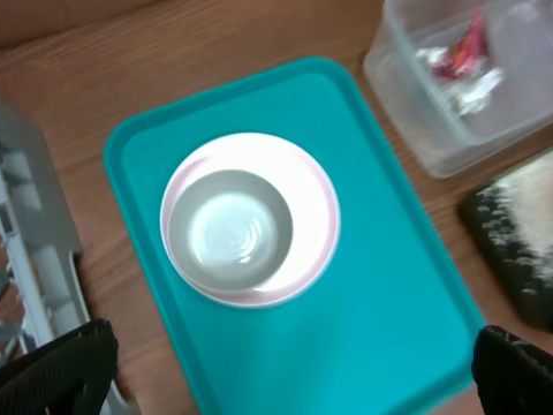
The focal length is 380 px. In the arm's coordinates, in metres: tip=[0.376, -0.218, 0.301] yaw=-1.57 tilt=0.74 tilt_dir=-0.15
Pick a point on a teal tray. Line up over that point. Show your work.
Teal tray: pixel (358, 349)
Going straight down, the gripper lands at: (253, 320)
Gap right in the image ~ 0.111 m
Gap up in the image ~ -0.028 m
Image right, in the arm's axes = (cos(yaw), sin(yaw)) = (cos(-1.57), sin(-1.57)) = (0.001, -1.000)
Image up, in the arm's axes = (-sin(yaw), cos(yaw)) = (1.000, 0.001)
Move = gap right * image right + gap up * image up = 0.111 * (0.001, -1.000) + (-0.028) * (1.000, 0.001) = (-0.028, -0.111) m
Target = tip + move = (0.376, -0.218) + (-0.028, -0.111) = (0.348, -0.329) m
Distance to move = sqrt((-0.028)**2 + (-0.111)**2) = 0.114 m
Lined up before the move (within 0.02 m)? 0.114 >= 0.02, so no
